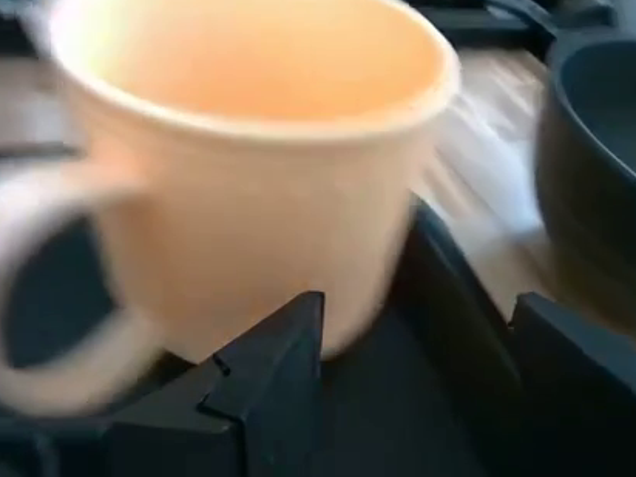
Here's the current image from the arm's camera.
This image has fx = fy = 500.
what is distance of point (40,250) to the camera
19.7cm
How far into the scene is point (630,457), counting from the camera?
6.1cm
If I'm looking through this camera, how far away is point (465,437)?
15.4cm
